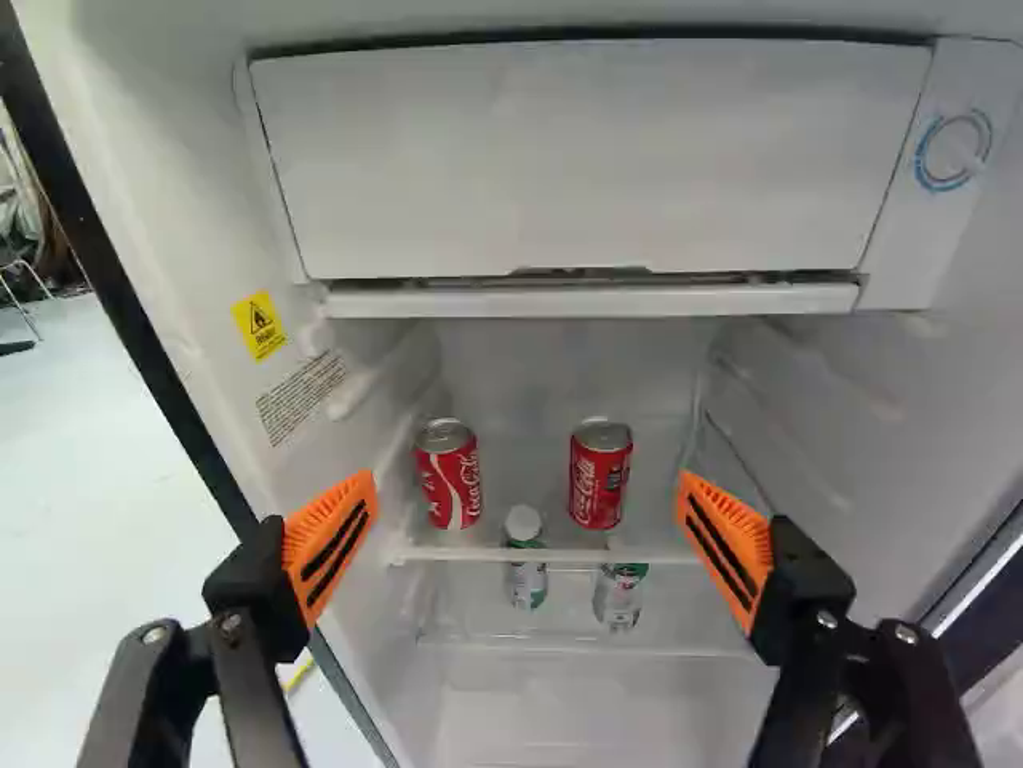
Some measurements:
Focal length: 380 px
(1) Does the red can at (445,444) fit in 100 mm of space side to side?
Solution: yep
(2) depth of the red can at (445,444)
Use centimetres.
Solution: 34.6 cm
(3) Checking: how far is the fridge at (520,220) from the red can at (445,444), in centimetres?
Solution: 20.6 cm
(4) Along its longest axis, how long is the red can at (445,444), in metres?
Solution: 0.111 m
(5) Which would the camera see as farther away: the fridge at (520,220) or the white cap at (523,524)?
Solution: the white cap
